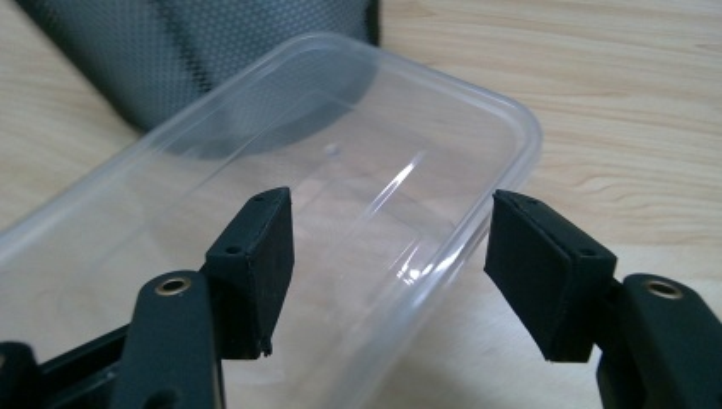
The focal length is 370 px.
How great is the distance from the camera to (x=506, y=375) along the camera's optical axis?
0.14 metres

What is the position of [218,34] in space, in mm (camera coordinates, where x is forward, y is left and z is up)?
(160, 62, 74)

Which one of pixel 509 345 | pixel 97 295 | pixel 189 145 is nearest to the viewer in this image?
pixel 509 345

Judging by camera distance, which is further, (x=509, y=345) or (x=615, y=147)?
(x=615, y=147)

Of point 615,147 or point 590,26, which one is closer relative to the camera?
point 615,147

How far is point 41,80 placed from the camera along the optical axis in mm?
281

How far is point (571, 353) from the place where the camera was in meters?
0.08

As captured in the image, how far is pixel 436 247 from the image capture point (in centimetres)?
16.9

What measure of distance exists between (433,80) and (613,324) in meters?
0.20

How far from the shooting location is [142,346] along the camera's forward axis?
0.175ft

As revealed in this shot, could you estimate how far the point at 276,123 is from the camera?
0.22m

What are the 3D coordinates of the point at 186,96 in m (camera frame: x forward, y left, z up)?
(0.184, 0.087, 0.054)

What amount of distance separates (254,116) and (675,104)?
0.24m

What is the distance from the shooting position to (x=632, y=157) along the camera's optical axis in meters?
0.19

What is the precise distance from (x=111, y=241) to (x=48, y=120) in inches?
5.20

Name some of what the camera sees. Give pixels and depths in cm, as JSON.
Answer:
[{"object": "container", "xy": [341, 144], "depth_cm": 21.2}]

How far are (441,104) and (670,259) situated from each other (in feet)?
0.44

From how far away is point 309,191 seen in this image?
194 mm
